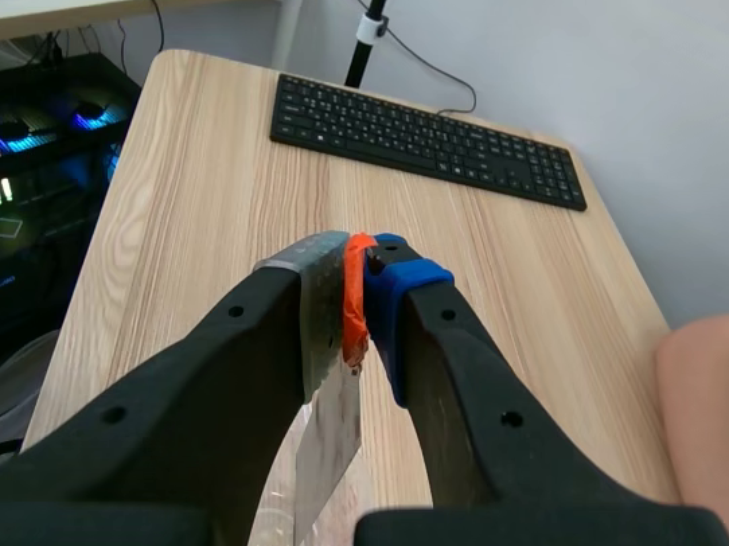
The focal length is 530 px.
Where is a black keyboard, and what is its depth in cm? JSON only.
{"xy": [318, 116], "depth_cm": 61.6}
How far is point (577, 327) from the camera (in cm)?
55.2
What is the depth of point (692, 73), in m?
0.660
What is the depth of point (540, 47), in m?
0.766
